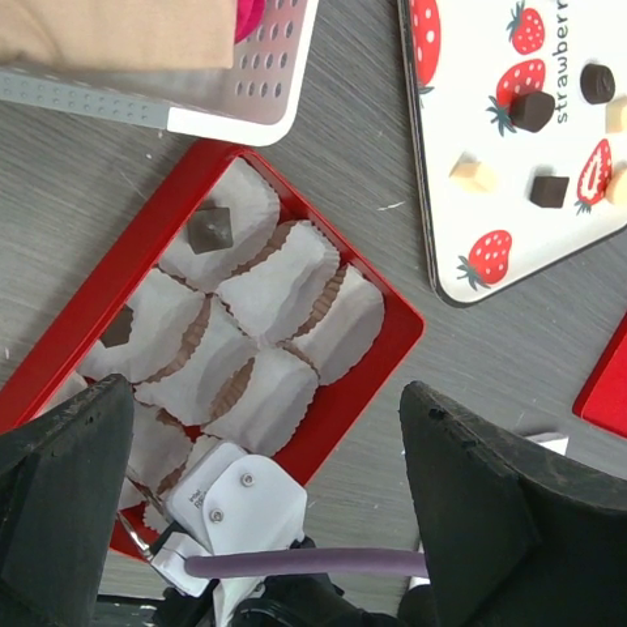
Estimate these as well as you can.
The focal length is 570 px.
Along the tool's pointing axis, how far past the tip is the strawberry tray seen at (529, 71)? Use a full sentence. -> Moving straight along its axis, the tool tip reaches the level of the strawberry tray seen at (529, 71) after 0.355 m.
How far do the fingertips need to slide left or right to match up with the red box seen at (60, 349)? Use a full sentence. -> The left/right gap between the gripper fingers and the red box seen at (60, 349) measures 0.118 m to the left.
Would the tool's pointing direction hit within 0.05 m of the white basket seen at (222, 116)? -> yes
What is the depth gap between the gripper fingertips and the white basket, along the approach direction only? Use a full sentence. -> The along-axis distance from the fingertips to the white basket works out to 0.166 m.
